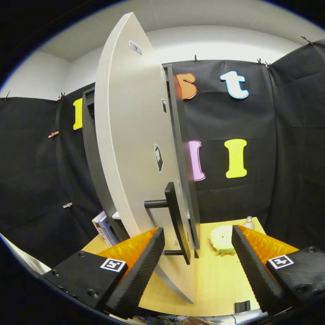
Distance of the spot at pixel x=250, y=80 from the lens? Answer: About 73.3 centimetres
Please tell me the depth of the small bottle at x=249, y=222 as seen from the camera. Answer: About 53.5 centimetres
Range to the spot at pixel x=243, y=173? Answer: About 89.6 centimetres
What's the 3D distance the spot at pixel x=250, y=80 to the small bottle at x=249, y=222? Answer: About 101.9 centimetres
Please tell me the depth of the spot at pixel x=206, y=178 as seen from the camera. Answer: About 95.8 centimetres
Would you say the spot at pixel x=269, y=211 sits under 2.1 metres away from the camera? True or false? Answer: True
